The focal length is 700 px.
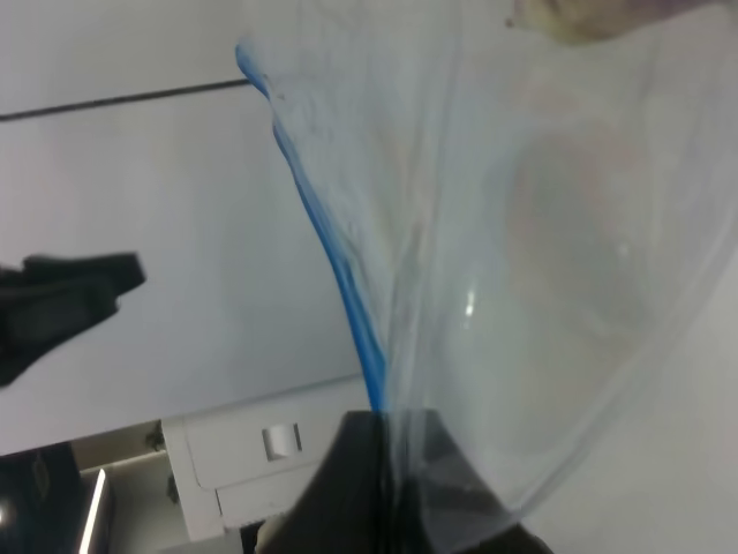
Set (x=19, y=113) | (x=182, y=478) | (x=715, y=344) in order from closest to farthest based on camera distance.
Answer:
(x=715, y=344), (x=19, y=113), (x=182, y=478)

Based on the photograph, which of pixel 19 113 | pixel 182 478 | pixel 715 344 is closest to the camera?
pixel 715 344

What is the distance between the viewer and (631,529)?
32.7cm

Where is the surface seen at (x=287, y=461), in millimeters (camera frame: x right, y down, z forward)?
(-165, 360, 1392)

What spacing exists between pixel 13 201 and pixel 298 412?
0.735 m

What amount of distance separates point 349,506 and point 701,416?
0.213 meters

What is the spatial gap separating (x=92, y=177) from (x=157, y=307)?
0.524 feet

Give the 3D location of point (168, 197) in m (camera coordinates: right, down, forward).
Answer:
(-0.221, -0.088, 0.769)

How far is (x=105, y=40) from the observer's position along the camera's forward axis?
71.4 cm

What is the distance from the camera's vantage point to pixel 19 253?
2.517 feet

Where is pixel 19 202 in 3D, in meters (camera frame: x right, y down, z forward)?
(-0.373, -0.081, 0.752)

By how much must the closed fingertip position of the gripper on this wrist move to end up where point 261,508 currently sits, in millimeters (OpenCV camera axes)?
(-224, 433, 1304)

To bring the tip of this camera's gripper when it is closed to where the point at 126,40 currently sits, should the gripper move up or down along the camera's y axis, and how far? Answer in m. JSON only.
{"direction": "up", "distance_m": 0.270}

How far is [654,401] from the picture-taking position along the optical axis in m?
0.281

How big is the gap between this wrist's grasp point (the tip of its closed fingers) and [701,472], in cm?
19.6

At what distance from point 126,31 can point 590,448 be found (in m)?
0.610

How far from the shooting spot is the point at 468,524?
8.2 cm

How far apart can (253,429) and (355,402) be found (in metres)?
0.205

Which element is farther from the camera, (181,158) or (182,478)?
(182,478)

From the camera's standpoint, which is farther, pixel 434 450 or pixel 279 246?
pixel 279 246

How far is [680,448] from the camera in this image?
275mm

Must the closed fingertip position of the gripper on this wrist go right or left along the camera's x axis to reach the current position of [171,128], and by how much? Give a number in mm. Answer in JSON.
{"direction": "left", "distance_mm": 213}

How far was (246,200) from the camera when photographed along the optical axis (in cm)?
77.7

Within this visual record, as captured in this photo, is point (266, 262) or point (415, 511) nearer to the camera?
point (415, 511)

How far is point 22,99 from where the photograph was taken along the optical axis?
2.373 feet

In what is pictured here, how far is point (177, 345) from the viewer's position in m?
0.828

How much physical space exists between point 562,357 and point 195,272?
545 mm
